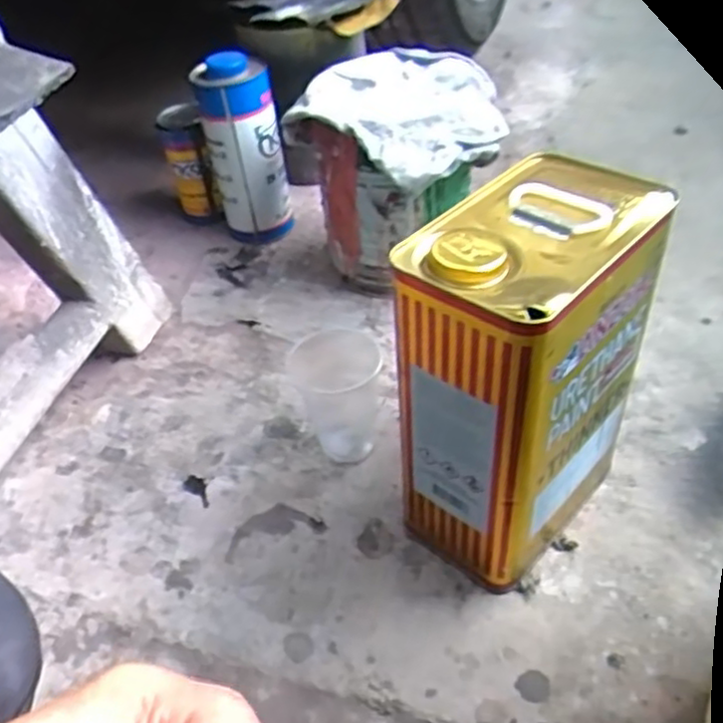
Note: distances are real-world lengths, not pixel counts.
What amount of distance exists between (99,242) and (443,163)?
0.326 meters

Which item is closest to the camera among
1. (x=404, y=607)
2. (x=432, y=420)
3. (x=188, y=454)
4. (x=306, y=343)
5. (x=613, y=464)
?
(x=432, y=420)

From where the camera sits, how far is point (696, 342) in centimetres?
69.3

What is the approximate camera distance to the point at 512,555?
49.5cm

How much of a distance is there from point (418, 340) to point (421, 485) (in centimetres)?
13.1

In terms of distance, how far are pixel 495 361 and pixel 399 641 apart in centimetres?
23.1

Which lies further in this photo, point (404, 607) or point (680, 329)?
point (680, 329)

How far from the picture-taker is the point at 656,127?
1.016m

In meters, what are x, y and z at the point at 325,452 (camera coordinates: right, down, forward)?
(-0.032, 0.080, 0.626)

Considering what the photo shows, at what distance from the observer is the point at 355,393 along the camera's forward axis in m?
0.679

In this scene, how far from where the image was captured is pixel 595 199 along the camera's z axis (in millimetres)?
429

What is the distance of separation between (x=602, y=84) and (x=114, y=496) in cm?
99.0

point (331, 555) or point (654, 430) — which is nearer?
point (331, 555)

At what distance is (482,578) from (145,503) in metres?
0.289

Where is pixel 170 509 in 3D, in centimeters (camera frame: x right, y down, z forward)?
(-16.1, 12.5, 60.4)

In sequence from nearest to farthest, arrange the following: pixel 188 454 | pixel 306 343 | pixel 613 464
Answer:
pixel 613 464 < pixel 188 454 < pixel 306 343

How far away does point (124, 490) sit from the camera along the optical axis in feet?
2.045

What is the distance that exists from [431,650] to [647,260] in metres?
0.293

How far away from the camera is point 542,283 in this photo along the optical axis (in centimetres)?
37.8

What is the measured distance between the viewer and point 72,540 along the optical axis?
0.589m

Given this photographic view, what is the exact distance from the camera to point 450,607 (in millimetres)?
513

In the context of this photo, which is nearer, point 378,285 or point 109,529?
point 109,529

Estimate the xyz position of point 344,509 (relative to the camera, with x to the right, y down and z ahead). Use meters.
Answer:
(-0.014, 0.121, 0.586)
